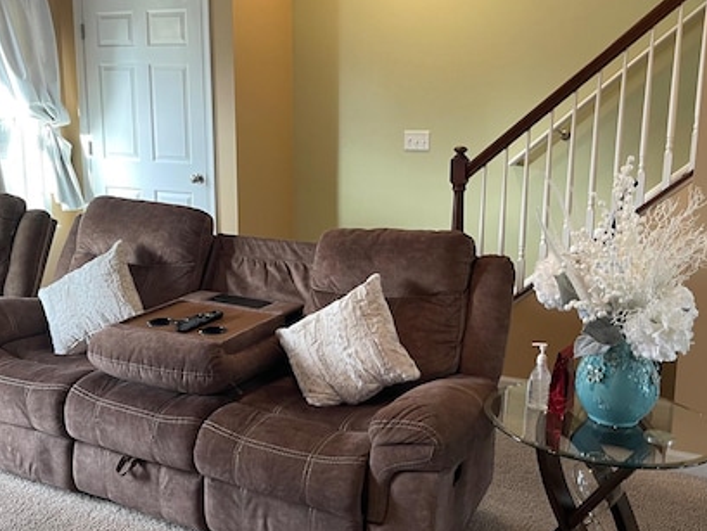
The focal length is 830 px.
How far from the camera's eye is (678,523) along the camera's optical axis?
296 cm

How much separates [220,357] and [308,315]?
0.48 meters

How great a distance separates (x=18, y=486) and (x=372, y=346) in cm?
148

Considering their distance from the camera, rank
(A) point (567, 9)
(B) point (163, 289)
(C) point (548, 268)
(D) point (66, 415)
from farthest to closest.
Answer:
(A) point (567, 9), (B) point (163, 289), (D) point (66, 415), (C) point (548, 268)

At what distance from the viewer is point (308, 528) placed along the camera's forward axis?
97.7 inches

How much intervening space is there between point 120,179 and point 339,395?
3.06m

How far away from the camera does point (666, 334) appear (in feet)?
7.15

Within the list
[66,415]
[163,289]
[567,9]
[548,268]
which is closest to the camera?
[548,268]

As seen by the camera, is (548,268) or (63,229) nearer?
(548,268)

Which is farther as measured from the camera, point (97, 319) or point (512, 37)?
point (512, 37)

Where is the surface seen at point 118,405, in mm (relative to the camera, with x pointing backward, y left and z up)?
(-2773, 797, -474)

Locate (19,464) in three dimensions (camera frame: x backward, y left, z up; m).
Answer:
(-3.08, 1.26, -0.75)

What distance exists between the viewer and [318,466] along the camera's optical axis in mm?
2400

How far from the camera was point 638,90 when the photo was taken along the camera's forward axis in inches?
172

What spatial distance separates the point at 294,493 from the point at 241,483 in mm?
198

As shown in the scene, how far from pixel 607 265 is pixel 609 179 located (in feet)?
7.51

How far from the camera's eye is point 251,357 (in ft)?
9.28

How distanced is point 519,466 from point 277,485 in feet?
4.31

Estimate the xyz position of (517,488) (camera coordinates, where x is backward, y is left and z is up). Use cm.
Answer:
(-320, -62, -85)

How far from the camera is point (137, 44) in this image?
5.00m

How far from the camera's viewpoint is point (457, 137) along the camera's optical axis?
494 centimetres

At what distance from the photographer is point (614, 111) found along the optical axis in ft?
14.7
